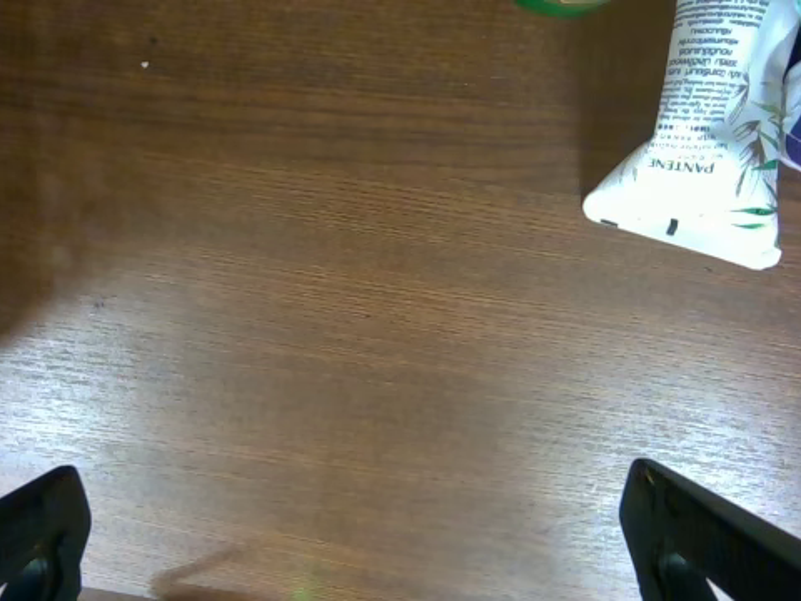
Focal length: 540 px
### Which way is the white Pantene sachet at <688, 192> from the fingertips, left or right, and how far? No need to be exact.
right by 13 centimeters

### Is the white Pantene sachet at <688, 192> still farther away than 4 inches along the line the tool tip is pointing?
yes

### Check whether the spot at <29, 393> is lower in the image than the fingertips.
no

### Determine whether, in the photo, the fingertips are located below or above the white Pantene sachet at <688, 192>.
below

